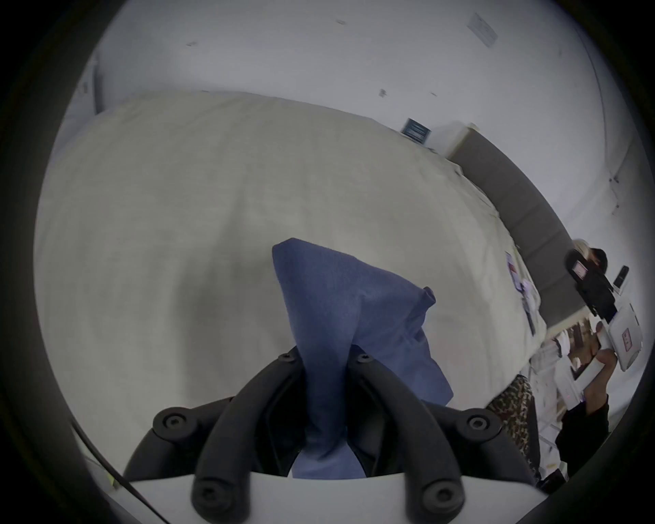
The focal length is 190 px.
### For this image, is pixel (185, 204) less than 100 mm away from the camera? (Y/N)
N

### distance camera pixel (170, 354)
131 mm

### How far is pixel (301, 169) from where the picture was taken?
333 mm

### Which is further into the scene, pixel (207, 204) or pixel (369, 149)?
pixel (369, 149)

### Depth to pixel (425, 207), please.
440 mm

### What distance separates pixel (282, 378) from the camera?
74 mm

